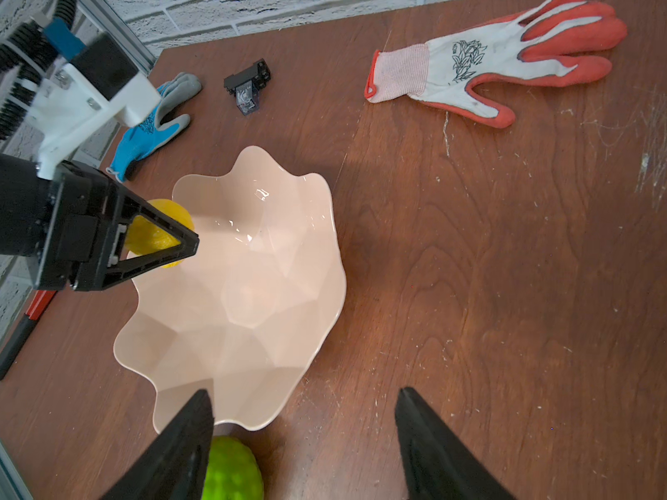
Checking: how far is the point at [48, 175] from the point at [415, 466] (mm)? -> Around 238 millimetres.
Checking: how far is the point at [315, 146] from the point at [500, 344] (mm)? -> Around 271 millimetres.
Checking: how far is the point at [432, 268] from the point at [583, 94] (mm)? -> Around 196 millimetres.
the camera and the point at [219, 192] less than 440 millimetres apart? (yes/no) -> Yes.
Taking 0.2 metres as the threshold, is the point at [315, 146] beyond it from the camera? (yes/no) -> Yes.
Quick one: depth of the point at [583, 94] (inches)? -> Around 11 inches.
